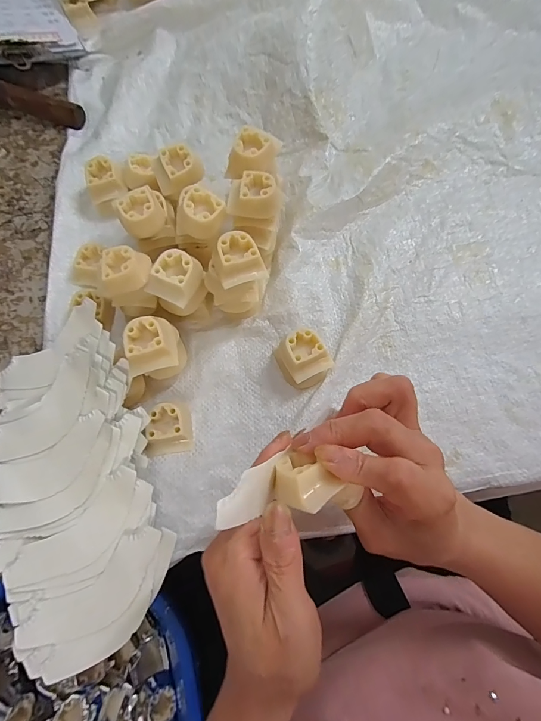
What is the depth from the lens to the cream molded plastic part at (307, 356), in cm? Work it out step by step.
Edges: (290, 334), (317, 385)
Physical size parallel to the image plane: about 5.0 cm
Size in pixels = sqrt((317 - 290)^2 + (385 - 334)^2) = 58 px
Focal length: about 360 px
Distance from the camera = focal length * physical size / size in pixels = 360 * 5.0 / 58 = 31.0 cm
